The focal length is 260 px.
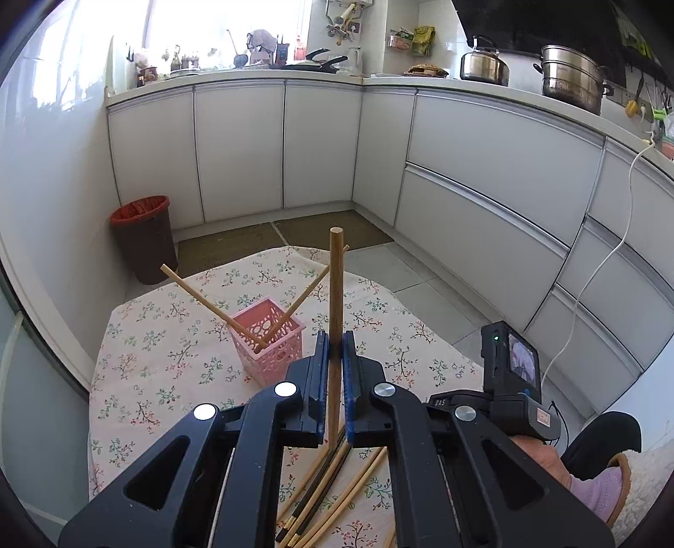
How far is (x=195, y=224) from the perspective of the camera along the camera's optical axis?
109.5cm

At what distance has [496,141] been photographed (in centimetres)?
60.3

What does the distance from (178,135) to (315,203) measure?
793 millimetres

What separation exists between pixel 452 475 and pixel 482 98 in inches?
35.99

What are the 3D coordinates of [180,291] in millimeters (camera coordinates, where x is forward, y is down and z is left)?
(468, 32, 324)

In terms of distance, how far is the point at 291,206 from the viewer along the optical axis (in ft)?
4.290

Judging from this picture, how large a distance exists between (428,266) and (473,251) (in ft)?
0.945

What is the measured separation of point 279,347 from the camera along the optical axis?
0.971 feet

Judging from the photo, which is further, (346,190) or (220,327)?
(346,190)

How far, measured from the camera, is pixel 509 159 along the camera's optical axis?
585 mm

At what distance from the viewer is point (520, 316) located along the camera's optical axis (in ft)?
2.235

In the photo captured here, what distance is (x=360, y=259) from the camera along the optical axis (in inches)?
43.55

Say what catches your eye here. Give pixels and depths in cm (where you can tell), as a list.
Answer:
- white cable [601,265]
- pink lattice holder [273,347]: 28.2 cm
- red-rimmed waste bin [145,238]: 75.1 cm
- wooden chopstick [335,295]: 11.5 cm

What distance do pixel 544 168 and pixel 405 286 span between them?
66.4cm

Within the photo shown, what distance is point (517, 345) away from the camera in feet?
0.665

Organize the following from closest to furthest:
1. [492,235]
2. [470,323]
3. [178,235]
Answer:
[492,235], [470,323], [178,235]

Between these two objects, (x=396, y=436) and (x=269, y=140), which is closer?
(x=396, y=436)

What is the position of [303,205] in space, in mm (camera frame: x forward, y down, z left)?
(1335, -374, 177)
